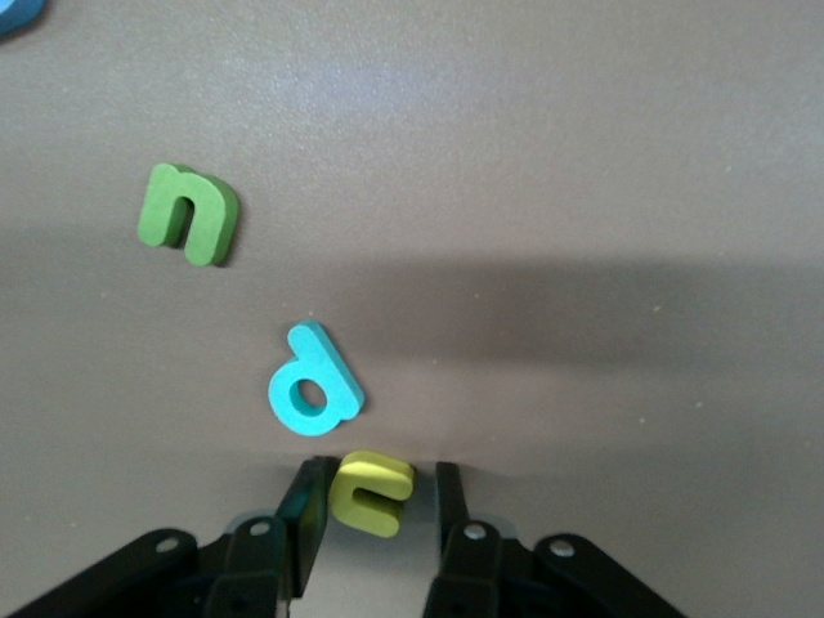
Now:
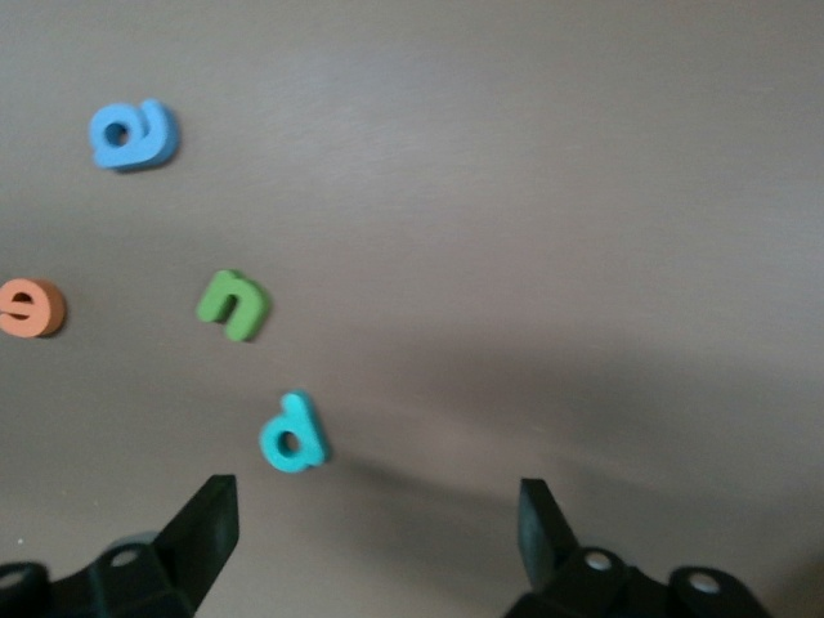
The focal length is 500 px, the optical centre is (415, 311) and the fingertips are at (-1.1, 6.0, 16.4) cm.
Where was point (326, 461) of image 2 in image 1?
[362, 411]
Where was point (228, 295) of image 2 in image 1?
[177, 198]
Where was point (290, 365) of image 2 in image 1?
[286, 289]
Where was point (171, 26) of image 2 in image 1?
out of view
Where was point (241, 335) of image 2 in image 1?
[208, 256]
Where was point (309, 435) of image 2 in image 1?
[335, 378]
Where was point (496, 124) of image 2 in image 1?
out of view
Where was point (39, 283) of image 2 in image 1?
out of view
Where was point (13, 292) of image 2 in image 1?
out of view
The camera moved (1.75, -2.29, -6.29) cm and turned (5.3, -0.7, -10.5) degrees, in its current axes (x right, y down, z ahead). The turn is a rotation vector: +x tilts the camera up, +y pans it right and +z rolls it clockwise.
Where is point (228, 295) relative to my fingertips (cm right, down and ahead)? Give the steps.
In image 1: (177, 198)
Lens distortion: small
With the camera's turn undone = (177, 198) rotated by (-5.3, 0.7, 10.5) degrees = (209, 206)
Parallax in y = 206 − 295 = -89 px
Pixels from centre = 206 − 311 = -105 px
Depth = (focal length × move down − pixels from centre × move ahead) / parallax = (500 × (-2.29) − (-105) × (-6.29)) / (-89) = (-1145 − 660.45) / (-89) = -1805.45 / (-89) = 20.3 cm
Right of the camera = (x − centre x) × depth / focal length = (228 − 415) × 20.3 / 500 = -7.6 cm
Down from the camera = (y − centre y) × depth / focal length = (295 − 311) × 20.3 / 500 = -0.6 cm
From the fingertips = (right, down, depth) − fingertips = (-7.6, -0.6, 20.3) − (-1.1, 6.0, 16.4) = (-6.5, -6.6, 3.9) cm
Between the fingers? no
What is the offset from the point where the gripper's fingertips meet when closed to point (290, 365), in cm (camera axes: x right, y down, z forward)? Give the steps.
In image 1: (286, 289)
Lens distortion: small
With the camera's turn undone = (286, 289) rotated by (-5.3, 0.7, 10.5) degrees = (295, 313)
Parallax in y = 313 − 365 = -52 px
Pixels from centre = 313 − 311 = 2 px
Depth = (focal length × move down − pixels from centre × move ahead) / parallax = (500 × (-2.29) − 2 × (-6.29)) / (-52) = (-1145 − (-12.58)) / (-52) = -1132.42 / (-52) = 21.8 cm
Right of the camera = (x − centre x) × depth / focal length = (290 − 415) × 21.8 / 500 = -5.5 cm
Down from the camera = (y − centre y) × depth / focal length = (365 − 311) × 21.8 / 500 = 2.4 cm
From the fingertips = (right, down, depth) − fingertips = (-5.5, 2.4, 21.8) − (-1.1, 6.0, 16.4) = (-4.4, -3.6, 5.4) cm
Between the fingers? no
